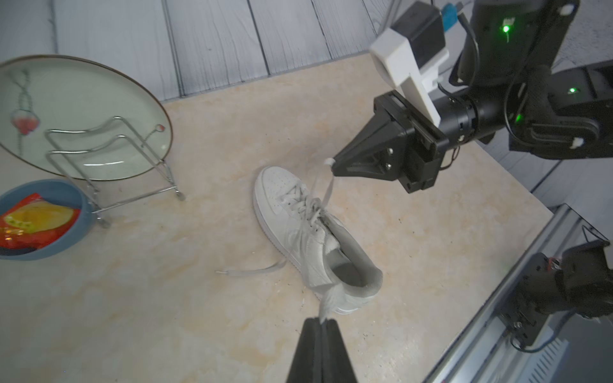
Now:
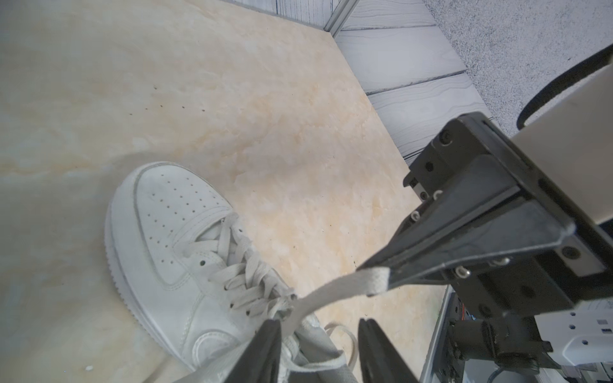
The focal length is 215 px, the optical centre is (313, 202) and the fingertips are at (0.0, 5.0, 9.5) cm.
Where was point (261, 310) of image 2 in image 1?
[312, 216]
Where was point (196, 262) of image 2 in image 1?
[286, 203]
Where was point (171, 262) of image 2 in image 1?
[277, 205]
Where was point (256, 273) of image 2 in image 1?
[310, 203]
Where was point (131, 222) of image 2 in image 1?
[262, 192]
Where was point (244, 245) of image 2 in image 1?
[305, 193]
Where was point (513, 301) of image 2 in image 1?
[416, 175]
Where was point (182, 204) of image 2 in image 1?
[279, 181]
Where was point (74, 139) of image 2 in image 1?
[239, 165]
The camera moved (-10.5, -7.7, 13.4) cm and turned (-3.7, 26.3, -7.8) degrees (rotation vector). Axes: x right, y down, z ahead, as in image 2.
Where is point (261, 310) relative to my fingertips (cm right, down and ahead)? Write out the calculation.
Match in image 1: (312, 216)
Lens distortion: small
With the camera's turn undone = (312, 216) rotated by (3.7, -26.3, 7.8) degrees = (205, 195)
Parallax in y = 195 - 310 = -115 px
Pixels from centre = 195 - 202 = -7 px
Depth = (focal length · move down - pixels from centre · move ahead) / parallax = (215 · (-7.7) - (-7) · 13.4) / (-115) = (-1655.5 - (-93.8)) / (-115) = -1561.7 / (-115) = 13.6 cm
Right of the camera ≈ -3.4 cm
Down from the camera ≈ 6.5 cm
From the fingertips = (right, down, depth) - fingertips = (-3.4, 6.5, 13.6) - (0.0, 5.0, 9.5) = (-3.4, 1.5, 4.1) cm
Is that point where the fingertips would close? no
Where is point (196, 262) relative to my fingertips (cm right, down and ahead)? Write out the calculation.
Match in image 1: (286, 203)
Lens distortion: small
With the camera's turn undone = (286, 203) rotated by (3.7, -26.3, 7.8) degrees = (172, 176)
Parallax in y = 176 - 262 = -86 px
Pixels from centre = 176 - 202 = -26 px
Depth = (focal length · move down - pixels from centre · move ahead) / parallax = (215 · (-7.7) - (-26) · 13.4) / (-86) = (-1655.5 - (-348.4)) / (-86) = -1307.1 / (-86) = 15.2 cm
Right of the camera ≈ -8.4 cm
Down from the camera ≈ 4.0 cm
From the fingertips = (right, down, depth) - fingertips = (-8.4, 4.0, 15.2) - (0.0, 5.0, 9.5) = (-8.4, -1.0, 5.7) cm
Is that point where the fingertips would close? no
